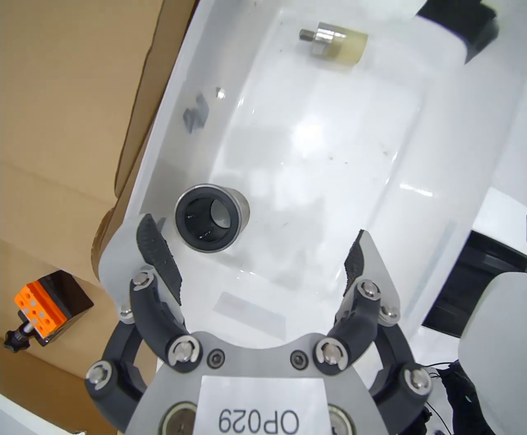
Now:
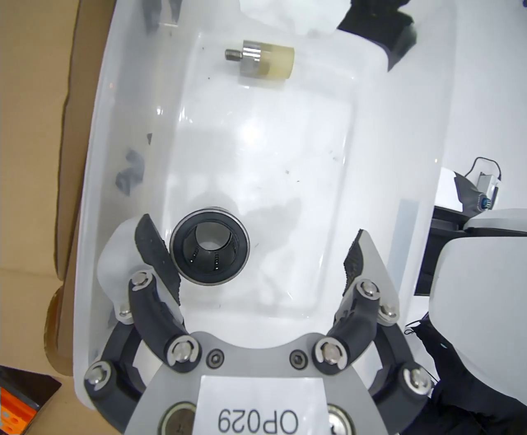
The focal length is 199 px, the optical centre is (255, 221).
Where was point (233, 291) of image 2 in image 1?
[254, 261]
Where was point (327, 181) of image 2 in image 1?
[372, 175]
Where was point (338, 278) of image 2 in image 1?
hidden
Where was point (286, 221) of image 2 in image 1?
[320, 207]
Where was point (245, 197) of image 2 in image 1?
[284, 176]
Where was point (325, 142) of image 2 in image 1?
[378, 135]
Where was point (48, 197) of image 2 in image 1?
[122, 138]
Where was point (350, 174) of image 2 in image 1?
[400, 172]
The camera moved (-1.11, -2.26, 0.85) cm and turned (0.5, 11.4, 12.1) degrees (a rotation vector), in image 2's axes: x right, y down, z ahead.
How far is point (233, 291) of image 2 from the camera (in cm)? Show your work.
Same point in image 1: (254, 261)
Lens distortion: small
Corrected for the turn = (254, 261) rotated by (-0.5, -11.4, -12.1) degrees = (223, 267)
Shift in y = 267 - 291 = -24 px
Pixels from centre = 267 - 221 = 46 px
Depth = (focal length × move down - pixels from centre × move ahead) / shift = (199 × (-2.26) - 46 × 0.85) / (-24) = (-449.74 - 39.1) / (-24) = -488.84 / (-24) = 20.4 cm
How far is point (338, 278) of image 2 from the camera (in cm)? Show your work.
Same point in image 1: hidden, so can't triangulate
Depth ≈ 22.3 cm
